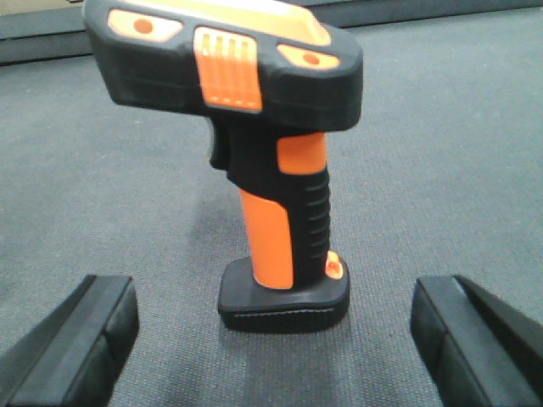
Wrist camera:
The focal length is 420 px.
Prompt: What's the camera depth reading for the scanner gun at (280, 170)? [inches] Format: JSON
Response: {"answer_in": 7.1}

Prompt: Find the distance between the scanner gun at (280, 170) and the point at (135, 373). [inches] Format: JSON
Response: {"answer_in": 5.5}

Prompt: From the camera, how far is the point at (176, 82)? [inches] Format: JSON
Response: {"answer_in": 5.6}

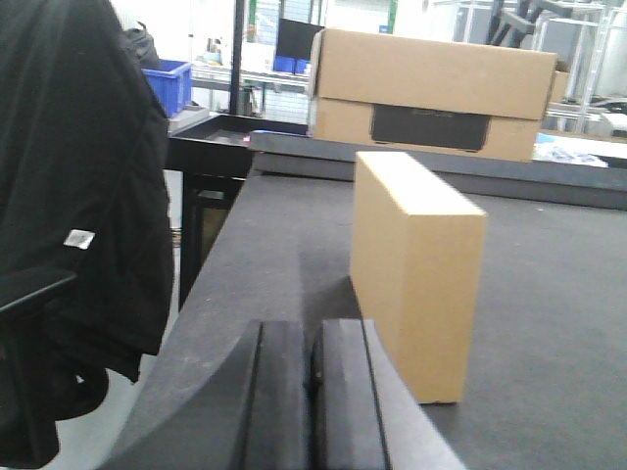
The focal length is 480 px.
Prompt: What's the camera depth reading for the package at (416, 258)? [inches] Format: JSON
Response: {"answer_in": 12.9}

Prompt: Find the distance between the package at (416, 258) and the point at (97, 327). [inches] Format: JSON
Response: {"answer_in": 27.5}

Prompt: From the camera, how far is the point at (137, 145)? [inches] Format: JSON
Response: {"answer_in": 33.8}

